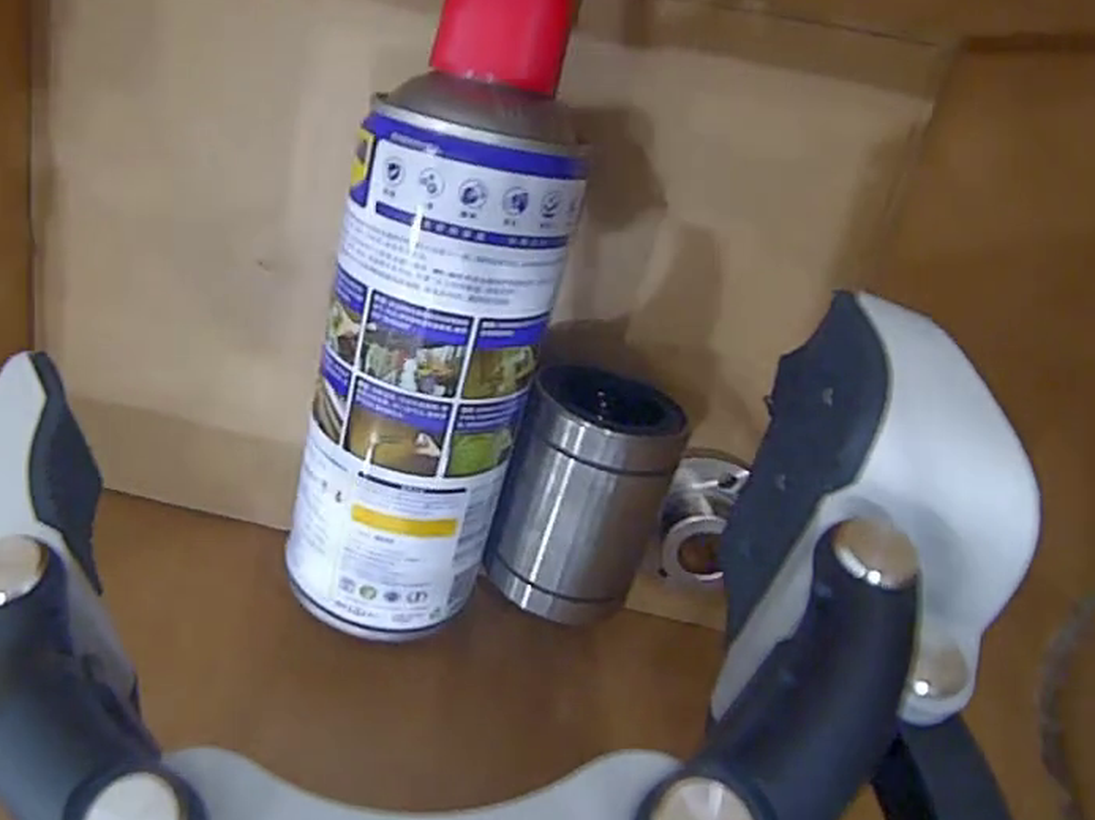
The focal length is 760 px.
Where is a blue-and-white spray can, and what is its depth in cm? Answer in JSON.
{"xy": [440, 365], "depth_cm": 19.9}
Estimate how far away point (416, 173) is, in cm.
18.6
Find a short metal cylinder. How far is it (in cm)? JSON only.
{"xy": [582, 506], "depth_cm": 22.3}
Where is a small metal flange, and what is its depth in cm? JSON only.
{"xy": [699, 523], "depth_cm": 25.2}
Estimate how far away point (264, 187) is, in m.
0.26
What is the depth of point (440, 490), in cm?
21.4
